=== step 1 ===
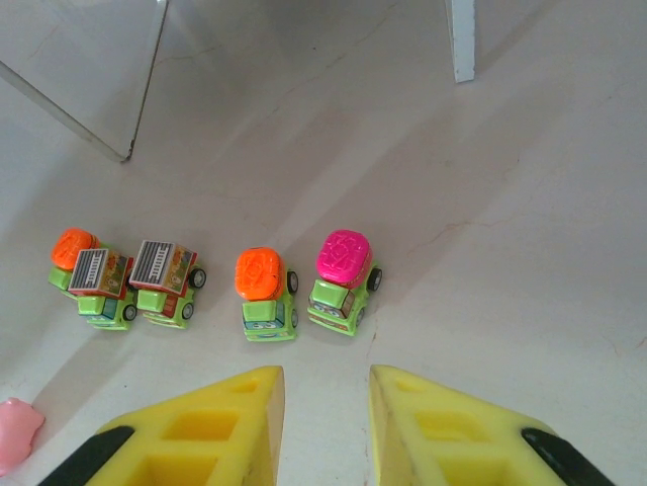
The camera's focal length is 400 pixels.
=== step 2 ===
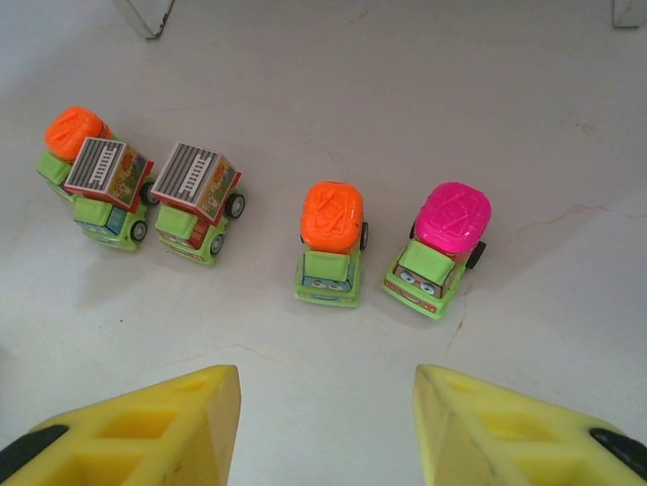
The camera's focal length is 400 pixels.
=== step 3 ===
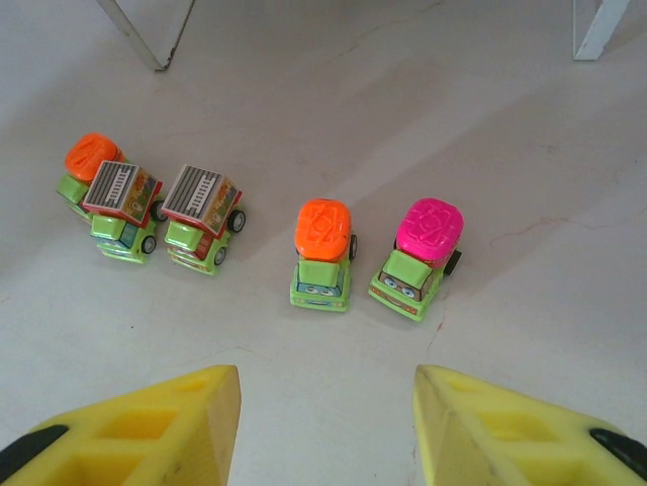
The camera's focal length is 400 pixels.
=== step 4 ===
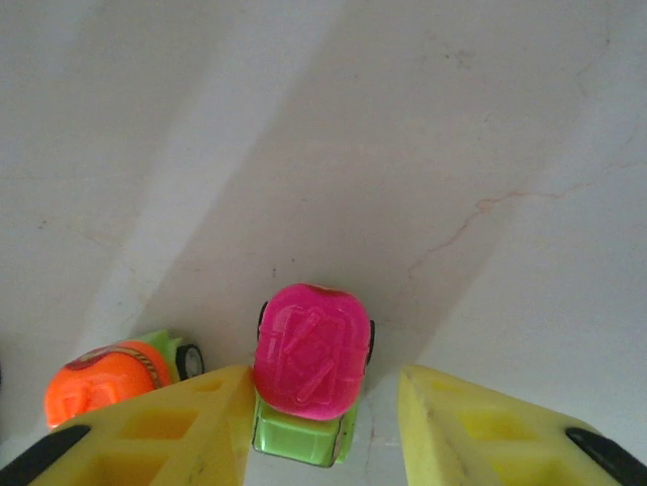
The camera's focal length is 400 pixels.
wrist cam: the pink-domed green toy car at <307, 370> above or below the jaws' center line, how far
1.0 cm up
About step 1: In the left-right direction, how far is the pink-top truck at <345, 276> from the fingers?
1.0 cm to the right
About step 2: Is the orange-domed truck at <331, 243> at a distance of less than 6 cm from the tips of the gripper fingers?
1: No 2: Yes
1: No
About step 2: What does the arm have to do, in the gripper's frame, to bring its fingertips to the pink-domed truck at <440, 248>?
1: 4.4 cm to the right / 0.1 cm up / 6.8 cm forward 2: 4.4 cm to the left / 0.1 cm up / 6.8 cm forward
1: 4.4 cm to the right / 0.1 cm up / 6.8 cm forward
